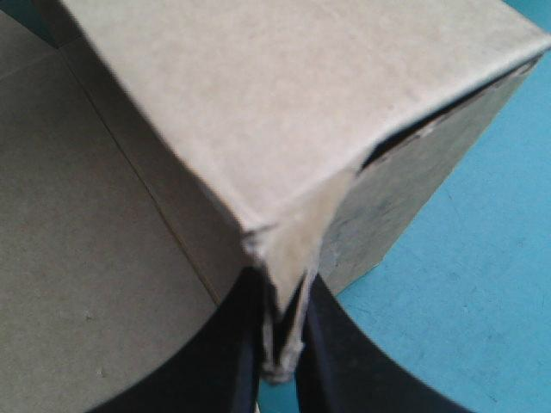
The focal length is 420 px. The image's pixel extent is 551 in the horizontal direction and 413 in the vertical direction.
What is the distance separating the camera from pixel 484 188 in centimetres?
28.6

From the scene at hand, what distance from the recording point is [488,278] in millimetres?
262

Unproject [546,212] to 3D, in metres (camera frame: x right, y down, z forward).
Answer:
(0.176, 0.017, 0.278)

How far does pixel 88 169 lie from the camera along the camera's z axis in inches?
11.05

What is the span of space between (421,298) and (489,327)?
41mm

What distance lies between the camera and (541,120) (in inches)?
12.03

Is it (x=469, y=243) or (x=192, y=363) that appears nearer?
(x=192, y=363)

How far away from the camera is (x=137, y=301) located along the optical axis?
25.0 cm

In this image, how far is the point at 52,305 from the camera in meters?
0.250

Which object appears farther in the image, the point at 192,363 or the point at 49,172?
the point at 49,172

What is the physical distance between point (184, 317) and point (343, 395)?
19.8 cm

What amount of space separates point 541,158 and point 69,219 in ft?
1.034

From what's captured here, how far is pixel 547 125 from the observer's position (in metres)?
0.304

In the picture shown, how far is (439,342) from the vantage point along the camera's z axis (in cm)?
24.8

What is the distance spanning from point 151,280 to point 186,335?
0.038 metres

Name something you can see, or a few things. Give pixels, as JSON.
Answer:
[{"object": "board", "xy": [284, 103]}]

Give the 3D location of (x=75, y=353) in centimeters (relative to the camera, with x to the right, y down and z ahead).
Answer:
(-11.1, 9.3, 23.9)
